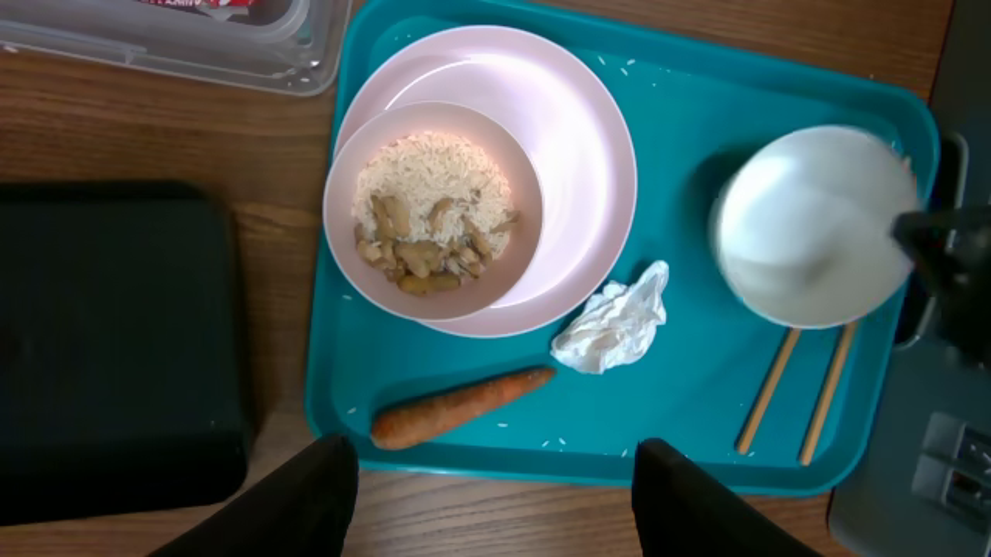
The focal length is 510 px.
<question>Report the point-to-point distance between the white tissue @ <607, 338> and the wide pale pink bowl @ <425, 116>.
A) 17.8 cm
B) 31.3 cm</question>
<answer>A</answer>
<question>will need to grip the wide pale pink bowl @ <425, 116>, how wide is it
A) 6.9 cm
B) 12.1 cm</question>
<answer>B</answer>
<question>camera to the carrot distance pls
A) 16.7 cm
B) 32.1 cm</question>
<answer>B</answer>
